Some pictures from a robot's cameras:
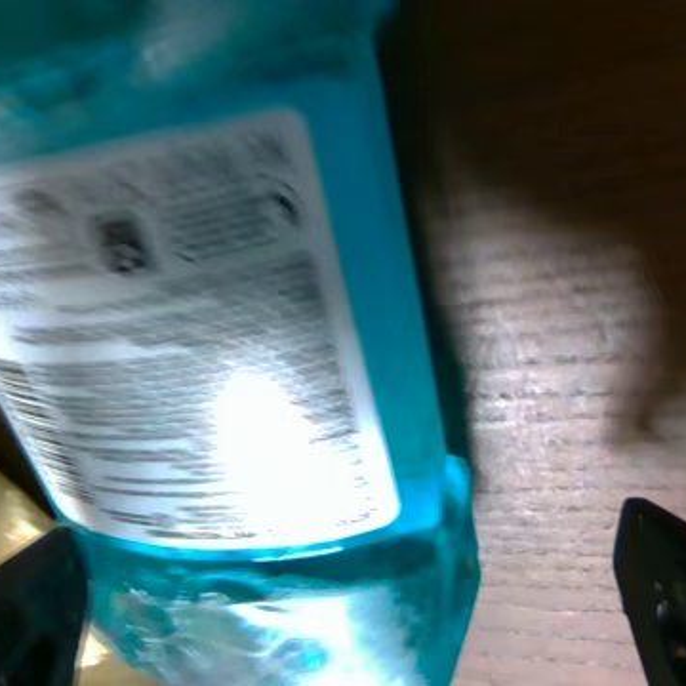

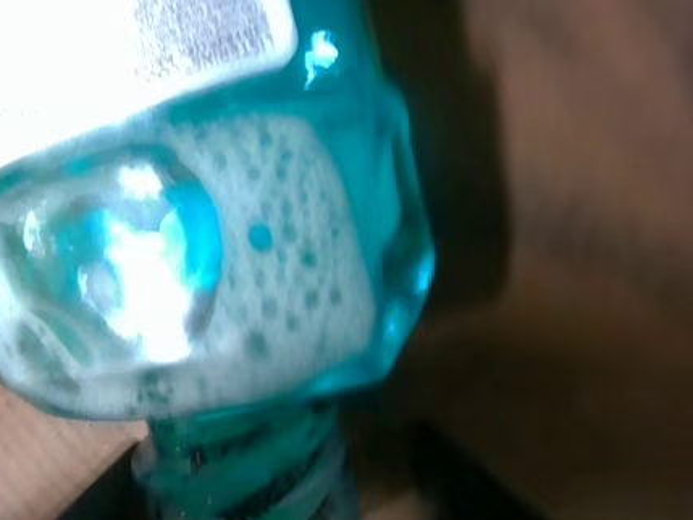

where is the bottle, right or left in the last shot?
left
